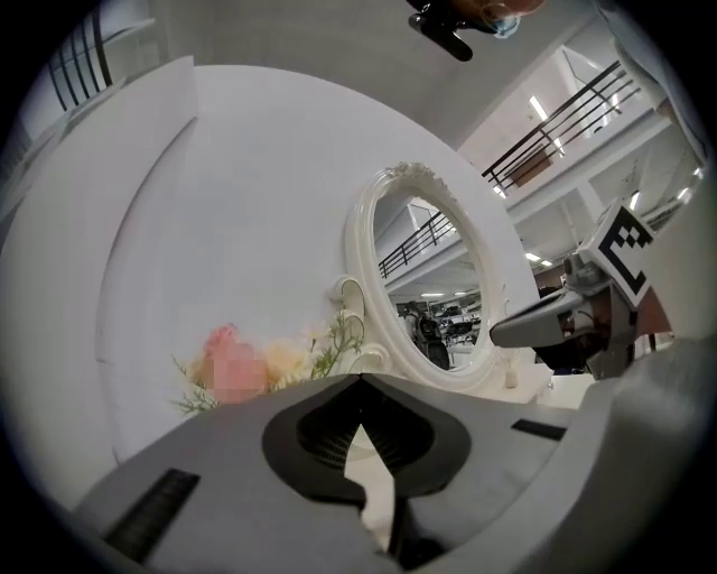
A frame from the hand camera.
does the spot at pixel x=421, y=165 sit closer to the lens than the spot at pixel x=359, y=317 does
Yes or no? No.
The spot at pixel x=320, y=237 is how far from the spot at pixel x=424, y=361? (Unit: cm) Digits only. 33.5
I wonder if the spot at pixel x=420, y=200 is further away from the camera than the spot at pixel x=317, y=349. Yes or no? Yes.
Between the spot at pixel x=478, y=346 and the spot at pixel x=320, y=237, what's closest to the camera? spot at pixel x=320, y=237
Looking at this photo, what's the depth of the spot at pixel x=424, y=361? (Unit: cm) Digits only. 30.4
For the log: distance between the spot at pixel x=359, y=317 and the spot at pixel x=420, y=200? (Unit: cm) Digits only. 50.1
